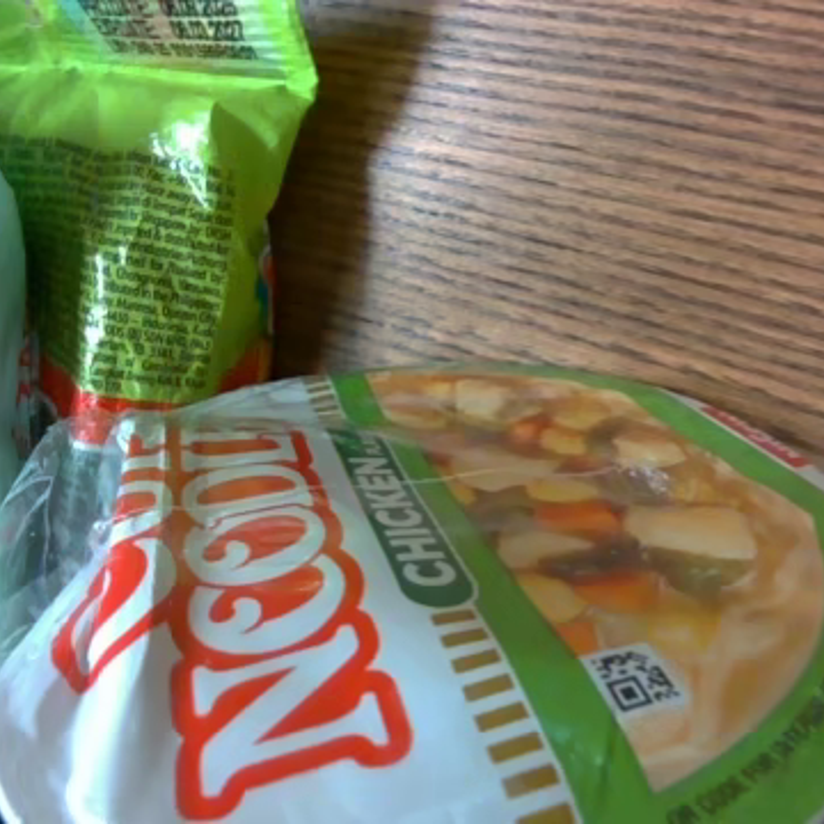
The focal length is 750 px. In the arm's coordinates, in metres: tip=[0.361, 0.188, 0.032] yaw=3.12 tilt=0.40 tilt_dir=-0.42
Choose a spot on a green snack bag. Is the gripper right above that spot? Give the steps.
Green snack bag: pixel (136, 101)
Where the gripper would land: (547, 541)
Offset right in the picture ≈ -0.064 m
Offset up in the picture ≈ 0.075 m
Picture right, in the arm's axes = (cos(yaw), sin(yaw)) = (cos(3.12), sin(3.12)) = (-1.000, 0.022)
Picture up, in the arm's axes = (-sin(yaw), cos(yaw)) = (-0.022, -1.000)
Move = offset right × picture right + offset up × picture up = -0.064 × (-1.000, 0.022) + 0.075 × (-0.022, -1.000) = (0.062, -0.076) m
New position = tip + move = (0.361, 0.188) + (0.062, -0.076) = (0.423, 0.112) m
Length of the move = √(0.062² + (-0.076)²) = 0.098 m
Lined up (within 0.02 m)? 0.098 ≥ 0.02, so no
